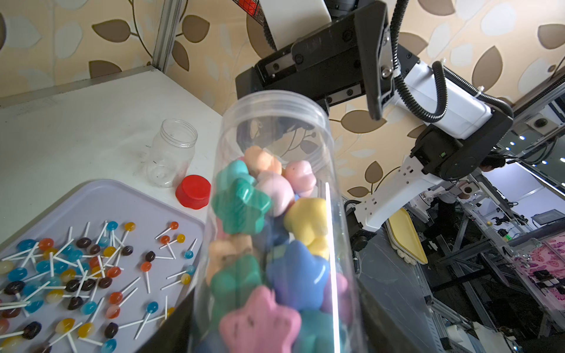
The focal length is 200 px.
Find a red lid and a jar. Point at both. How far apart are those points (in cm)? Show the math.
Red lid: pixel (193, 190), depth ≈ 42.2 cm
Jar: pixel (171, 153), depth ≈ 36.4 cm
Difference in the image plane ≈ 6.9 cm
Depth difference = 42.2 − 36.4 = 5.8 cm
Distance = √(difference in the image plane² + depth difference²) = √(6.9² + 5.8²) = 9.0 cm
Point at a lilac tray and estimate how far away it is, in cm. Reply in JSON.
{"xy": [104, 200], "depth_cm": 34.1}
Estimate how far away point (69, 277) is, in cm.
25.8
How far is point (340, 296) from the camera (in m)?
0.07
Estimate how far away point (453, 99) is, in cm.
30.6
